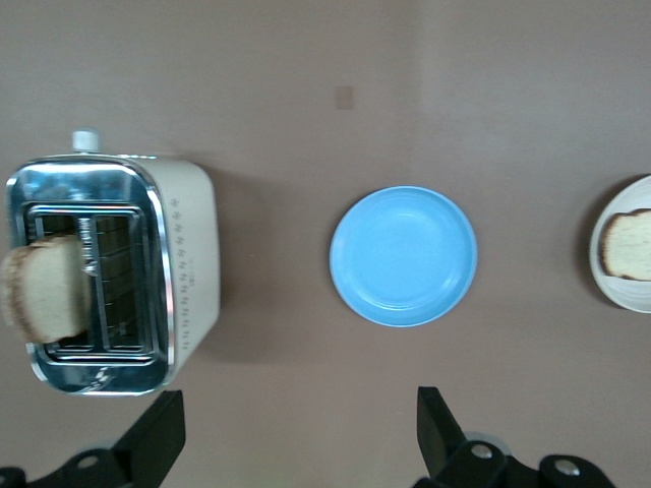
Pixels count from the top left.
### Counting pixel columns from the left edge, does the toaster come before the middle column?
Yes.

### Measured horizontally, which side edge of the photo is a shorter distance from the toaster: right or left?
Left.

